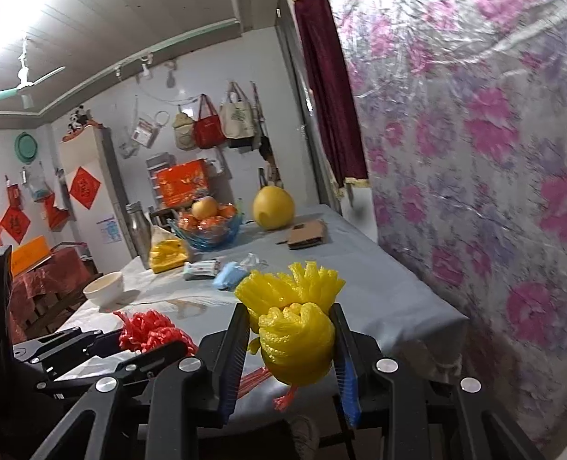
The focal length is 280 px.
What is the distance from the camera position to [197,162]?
2.395 metres

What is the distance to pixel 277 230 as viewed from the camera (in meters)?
0.861

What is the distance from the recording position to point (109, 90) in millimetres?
2370

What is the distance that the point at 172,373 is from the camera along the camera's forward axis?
7.0cm

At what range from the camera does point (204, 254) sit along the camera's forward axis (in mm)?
820

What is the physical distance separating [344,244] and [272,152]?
215.6 cm

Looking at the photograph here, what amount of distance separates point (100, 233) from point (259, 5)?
262.2cm

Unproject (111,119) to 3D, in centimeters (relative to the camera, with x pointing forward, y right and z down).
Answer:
(247.1, -182.7, -119.0)

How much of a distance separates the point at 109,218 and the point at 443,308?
2.922 meters

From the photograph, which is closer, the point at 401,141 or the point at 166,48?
the point at 401,141

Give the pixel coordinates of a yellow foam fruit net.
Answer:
[294, 332]

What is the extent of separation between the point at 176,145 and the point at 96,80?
113.3 cm

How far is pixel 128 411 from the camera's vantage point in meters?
0.059

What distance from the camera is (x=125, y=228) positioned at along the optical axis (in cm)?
254.6

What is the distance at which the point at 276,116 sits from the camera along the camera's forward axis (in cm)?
251.0

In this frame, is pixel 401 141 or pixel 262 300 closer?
pixel 262 300

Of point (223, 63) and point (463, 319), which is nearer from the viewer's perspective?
point (463, 319)

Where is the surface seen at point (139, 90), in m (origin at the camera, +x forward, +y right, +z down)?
(2.430, -1.502, -1.466)
